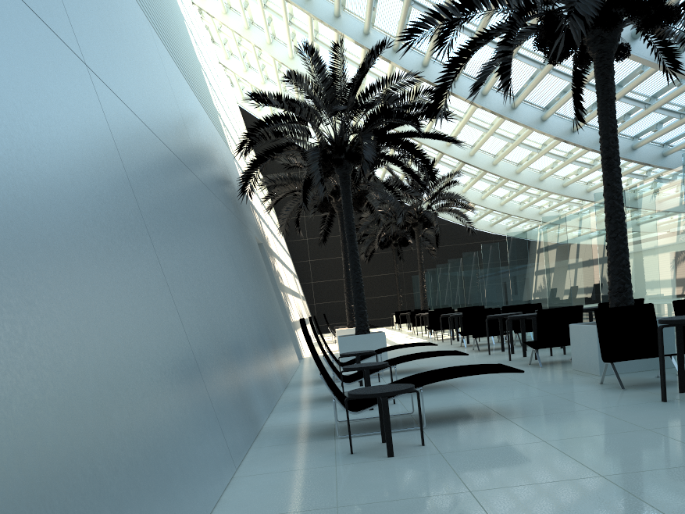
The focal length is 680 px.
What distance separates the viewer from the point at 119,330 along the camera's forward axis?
375cm

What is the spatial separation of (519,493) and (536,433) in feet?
5.61

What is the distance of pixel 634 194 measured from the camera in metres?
11.2

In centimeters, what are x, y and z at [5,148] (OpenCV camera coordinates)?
(-150, -47, 321)

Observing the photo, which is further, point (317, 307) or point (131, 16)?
point (317, 307)

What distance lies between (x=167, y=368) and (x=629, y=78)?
16.4 m

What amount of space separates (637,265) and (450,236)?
28.7 meters

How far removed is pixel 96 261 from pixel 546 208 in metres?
30.3

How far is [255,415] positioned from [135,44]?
4.54 meters

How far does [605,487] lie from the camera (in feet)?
12.3

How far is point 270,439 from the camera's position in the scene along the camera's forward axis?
6548 millimetres

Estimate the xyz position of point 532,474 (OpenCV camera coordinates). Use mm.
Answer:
(1226, 1385, 4197)

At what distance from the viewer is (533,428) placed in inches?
223

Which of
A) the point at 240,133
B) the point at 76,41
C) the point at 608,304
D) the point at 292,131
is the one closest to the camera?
the point at 76,41

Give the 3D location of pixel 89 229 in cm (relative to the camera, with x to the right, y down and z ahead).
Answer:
(-142, -15, 396)

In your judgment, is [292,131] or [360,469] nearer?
[360,469]

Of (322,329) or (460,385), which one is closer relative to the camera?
(460,385)

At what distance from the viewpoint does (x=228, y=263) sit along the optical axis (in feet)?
31.8

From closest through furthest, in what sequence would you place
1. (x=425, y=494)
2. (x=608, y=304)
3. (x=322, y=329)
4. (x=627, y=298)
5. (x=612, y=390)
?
1. (x=425, y=494)
2. (x=612, y=390)
3. (x=627, y=298)
4. (x=608, y=304)
5. (x=322, y=329)

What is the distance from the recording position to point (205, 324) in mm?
6325

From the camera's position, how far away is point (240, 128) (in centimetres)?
3221

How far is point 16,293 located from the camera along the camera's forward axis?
8.83 feet

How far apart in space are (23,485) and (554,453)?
12.1ft
